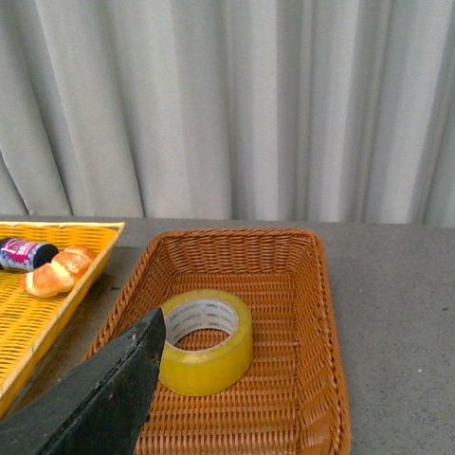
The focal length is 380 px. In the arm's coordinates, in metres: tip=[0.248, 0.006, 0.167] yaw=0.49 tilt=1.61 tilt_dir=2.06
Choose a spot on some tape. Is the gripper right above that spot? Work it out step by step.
Tape: pixel (193, 373)
Spot straight below the gripper: below the picture
Error right in the picture ≈ -0.096 m
Error up in the picture ≈ 0.178 m
Picture right, in the arm's axes = (cos(yaw), sin(yaw)) = (cos(0.49), sin(0.49)) = (0.882, 0.471)
Picture up, in the arm's axes = (-sin(yaw), cos(yaw)) = (-0.471, 0.882)
Move = error right × picture right + error up × picture up = -0.096 × (0.882, 0.471) + 0.178 × (-0.471, 0.882) = (-0.169, 0.112) m
Target = tip + move = (0.248, 0.006) + (-0.169, 0.112) = (0.079, 0.118) m
Distance to move = √((-0.169)² + 0.112²) = 0.203 m
Lined up (within 0.02 m)? 0.203 ≥ 0.02, so no
